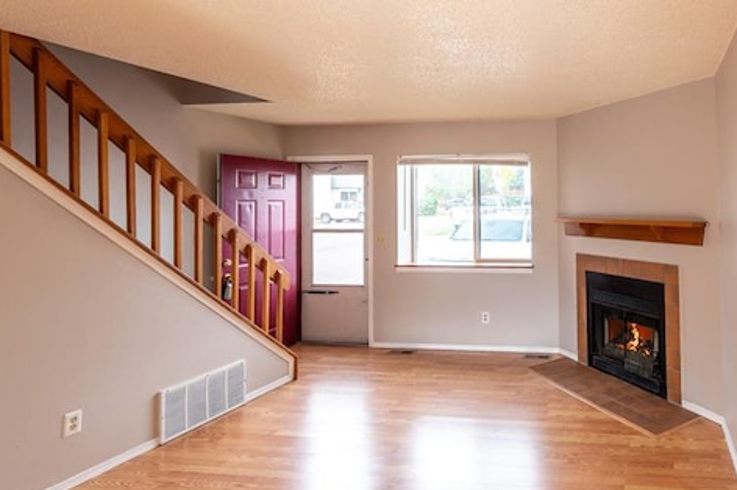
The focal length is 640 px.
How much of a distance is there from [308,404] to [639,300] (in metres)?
2.70

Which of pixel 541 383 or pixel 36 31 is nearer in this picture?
pixel 36 31

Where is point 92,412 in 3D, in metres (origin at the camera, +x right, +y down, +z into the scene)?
(-1.47, 0.90, 3.34)

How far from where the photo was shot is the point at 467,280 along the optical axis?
6.50m

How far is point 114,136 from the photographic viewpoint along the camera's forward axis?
12.2 feet

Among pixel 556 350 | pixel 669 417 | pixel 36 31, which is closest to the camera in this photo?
pixel 36 31

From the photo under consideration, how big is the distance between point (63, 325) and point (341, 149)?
3.97 m

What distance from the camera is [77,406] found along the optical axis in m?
3.24

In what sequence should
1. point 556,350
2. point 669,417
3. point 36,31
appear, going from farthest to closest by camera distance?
point 556,350 → point 669,417 → point 36,31

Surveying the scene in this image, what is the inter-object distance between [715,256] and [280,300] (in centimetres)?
332

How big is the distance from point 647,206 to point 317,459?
3126 mm

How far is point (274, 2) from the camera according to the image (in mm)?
2652

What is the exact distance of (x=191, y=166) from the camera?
5.43 metres

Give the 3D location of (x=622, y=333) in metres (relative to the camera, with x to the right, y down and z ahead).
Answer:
(2.13, 0.74, 5.54)

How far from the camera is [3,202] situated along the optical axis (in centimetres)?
281

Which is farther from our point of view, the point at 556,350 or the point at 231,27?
the point at 556,350

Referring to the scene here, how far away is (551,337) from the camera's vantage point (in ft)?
20.9

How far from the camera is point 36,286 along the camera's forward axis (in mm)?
2988

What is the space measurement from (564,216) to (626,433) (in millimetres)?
2472

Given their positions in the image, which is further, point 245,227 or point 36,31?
point 245,227

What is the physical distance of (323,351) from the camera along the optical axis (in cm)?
648

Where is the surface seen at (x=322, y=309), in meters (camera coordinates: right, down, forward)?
(-0.50, 0.69, 6.84)

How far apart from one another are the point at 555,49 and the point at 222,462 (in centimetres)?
292
